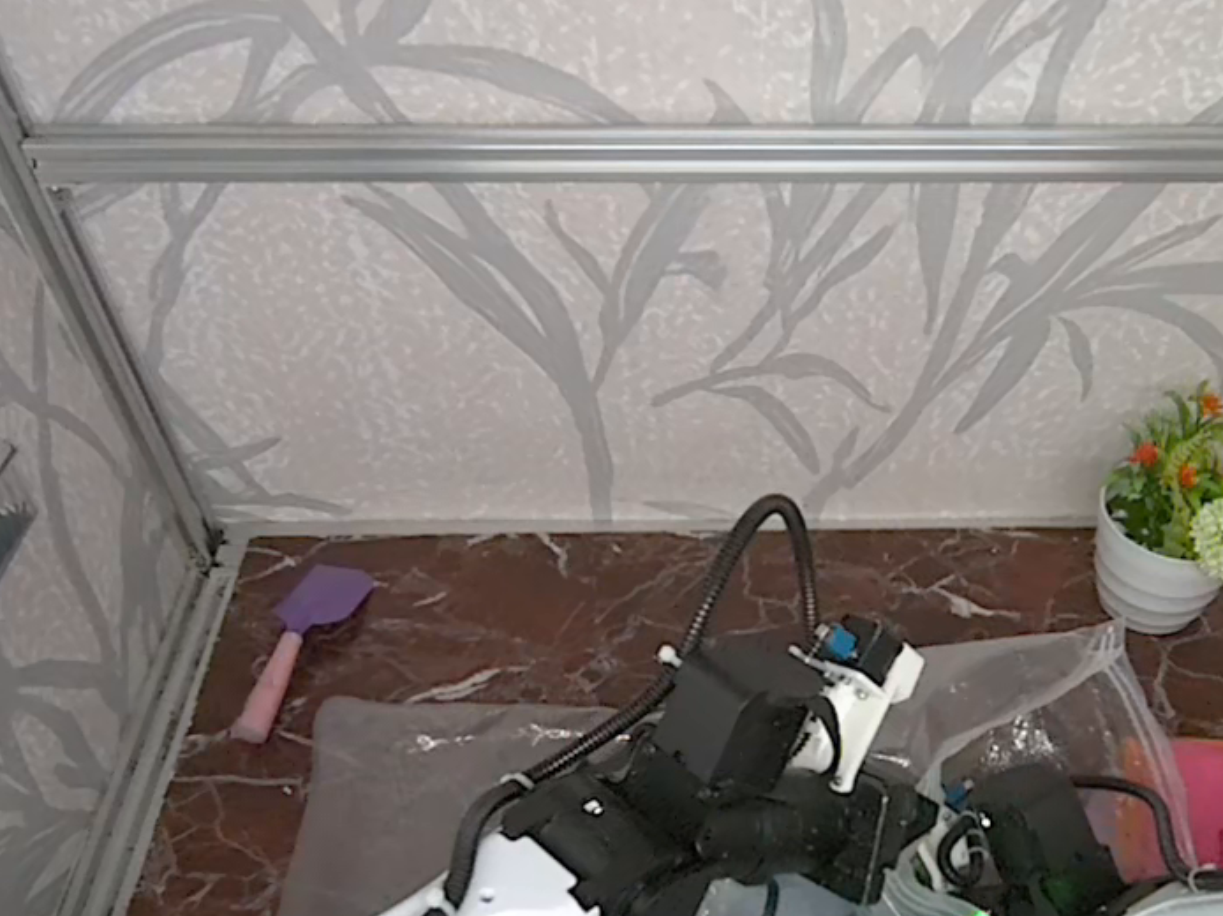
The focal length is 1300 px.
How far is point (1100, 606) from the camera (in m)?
1.172
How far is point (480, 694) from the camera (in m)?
1.122
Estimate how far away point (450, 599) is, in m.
1.190
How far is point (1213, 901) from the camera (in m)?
0.663
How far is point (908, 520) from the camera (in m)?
1.272
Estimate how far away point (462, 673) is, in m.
1.135
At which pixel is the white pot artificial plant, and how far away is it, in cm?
(1181, 513), 103.0 cm
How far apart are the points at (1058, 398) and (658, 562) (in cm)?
39.5
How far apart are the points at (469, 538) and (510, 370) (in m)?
0.184
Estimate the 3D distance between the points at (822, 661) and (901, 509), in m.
0.604
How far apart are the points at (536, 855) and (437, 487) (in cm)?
75.0
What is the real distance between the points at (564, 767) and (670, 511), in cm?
65.2
